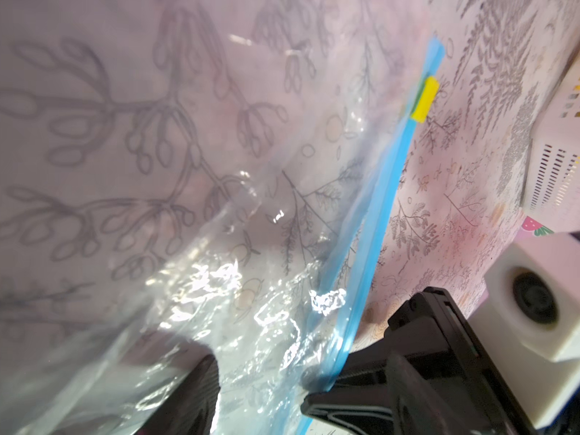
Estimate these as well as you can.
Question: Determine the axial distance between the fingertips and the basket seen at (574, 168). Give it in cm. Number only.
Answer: 21.8

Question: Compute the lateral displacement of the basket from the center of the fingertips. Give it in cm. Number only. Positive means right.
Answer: 32.0

